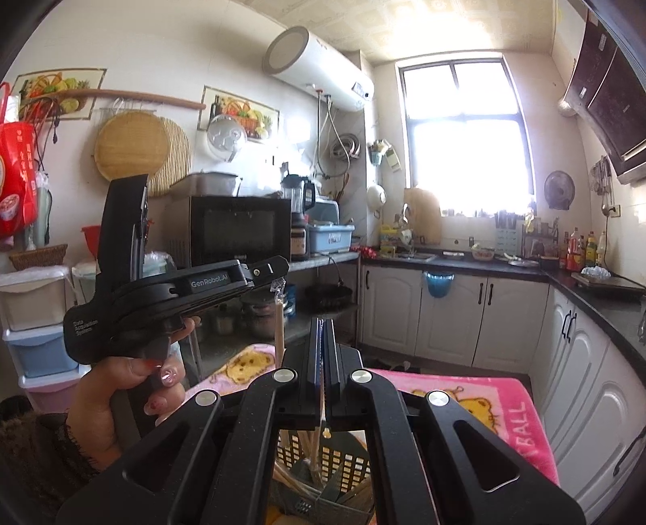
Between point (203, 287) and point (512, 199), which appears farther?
point (512, 199)

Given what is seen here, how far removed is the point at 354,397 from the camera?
74mm

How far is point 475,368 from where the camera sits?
1.240m

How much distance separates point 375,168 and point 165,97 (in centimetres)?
164.5

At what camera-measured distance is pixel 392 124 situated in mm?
1918

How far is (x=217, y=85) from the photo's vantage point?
1.041m

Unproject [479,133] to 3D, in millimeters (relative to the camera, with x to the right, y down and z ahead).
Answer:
(1344, -1126, 1563)

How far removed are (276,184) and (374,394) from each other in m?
1.565

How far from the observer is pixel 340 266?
1.734 meters

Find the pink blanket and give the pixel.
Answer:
(464,400)

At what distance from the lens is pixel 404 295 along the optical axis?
1.496m

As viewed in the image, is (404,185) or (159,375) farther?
(404,185)

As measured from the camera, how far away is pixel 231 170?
1229 millimetres

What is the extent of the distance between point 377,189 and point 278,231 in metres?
1.220

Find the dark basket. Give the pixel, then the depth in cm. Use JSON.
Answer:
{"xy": [347, 465], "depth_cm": 23.1}

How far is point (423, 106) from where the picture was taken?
1826 mm

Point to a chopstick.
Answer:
(279, 323)

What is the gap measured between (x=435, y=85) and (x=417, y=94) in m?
0.216

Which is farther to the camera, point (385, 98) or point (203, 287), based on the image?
point (385, 98)

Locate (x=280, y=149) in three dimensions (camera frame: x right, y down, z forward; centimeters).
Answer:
(-26.1, -76.5, 149.0)
